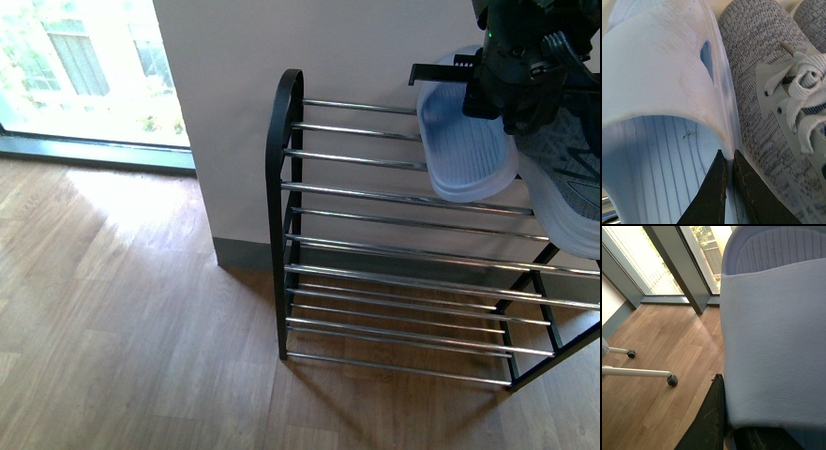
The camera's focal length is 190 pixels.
Quick check: how far is the pale blue slipper strap at (793, 342) from point (641, 318)? -> 1670mm
please estimate depth for point (788, 397) -> 62mm
Report the depth value at point (788, 354). -> 66mm
How far away from the viewer does the pale blue slipper strap at (793, 342) sit? -> 67mm
How much farther from the camera is point (641, 318) than point (783, 339)? -> 1525mm
Less than 42mm between the lens and point (782, 431)? -> no
